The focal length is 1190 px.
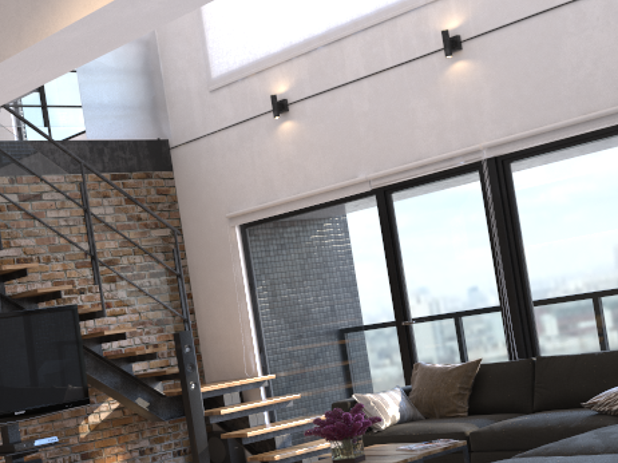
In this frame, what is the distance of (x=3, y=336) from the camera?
806 cm

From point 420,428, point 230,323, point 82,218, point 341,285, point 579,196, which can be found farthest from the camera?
point 230,323

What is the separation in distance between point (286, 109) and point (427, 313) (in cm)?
204

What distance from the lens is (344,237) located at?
9379 millimetres

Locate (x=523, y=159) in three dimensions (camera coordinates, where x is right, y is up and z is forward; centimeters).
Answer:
(143, 47, 825)

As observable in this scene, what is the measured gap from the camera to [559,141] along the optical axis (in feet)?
26.3

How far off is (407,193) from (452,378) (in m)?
1.68

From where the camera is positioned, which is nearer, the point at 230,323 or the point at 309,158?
the point at 309,158

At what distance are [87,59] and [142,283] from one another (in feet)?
15.3

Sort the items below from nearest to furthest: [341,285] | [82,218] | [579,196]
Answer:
1. [579,196]
2. [82,218]
3. [341,285]

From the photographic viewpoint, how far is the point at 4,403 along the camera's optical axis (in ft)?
26.2

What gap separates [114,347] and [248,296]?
122cm

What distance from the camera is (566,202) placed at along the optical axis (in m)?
8.04

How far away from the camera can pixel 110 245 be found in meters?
8.84

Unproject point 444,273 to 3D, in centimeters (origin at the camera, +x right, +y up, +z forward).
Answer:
(97, -31, 875)

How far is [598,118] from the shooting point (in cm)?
775

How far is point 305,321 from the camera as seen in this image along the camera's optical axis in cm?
971

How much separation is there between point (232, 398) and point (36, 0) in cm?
595

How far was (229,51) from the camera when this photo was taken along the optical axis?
1006 cm

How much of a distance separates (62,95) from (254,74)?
5.47 feet

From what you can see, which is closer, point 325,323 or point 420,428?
point 420,428

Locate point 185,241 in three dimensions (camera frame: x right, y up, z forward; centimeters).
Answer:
(-111, -9, 1061)

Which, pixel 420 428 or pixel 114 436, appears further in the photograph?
pixel 114 436
